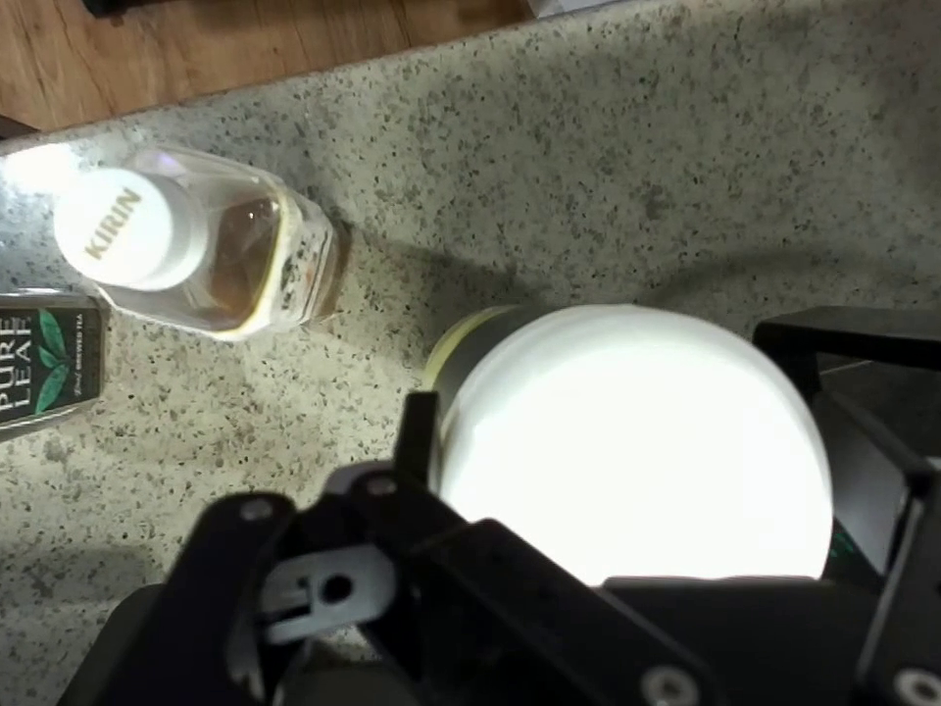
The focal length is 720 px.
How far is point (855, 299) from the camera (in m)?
0.422
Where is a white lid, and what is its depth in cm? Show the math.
Pixel: (127, 219)
Opposite edges: (119, 286), (141, 174)
Span in the image = sqrt((141 - 119)**2 + (286 - 174)**2) = 114 px
Real span ~ 2.8 cm
Distance from the camera = focal length * real span / span in the image = 720 * 2.8 / 114 = 17.7 cm
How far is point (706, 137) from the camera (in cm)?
40.8
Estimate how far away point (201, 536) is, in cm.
10.4
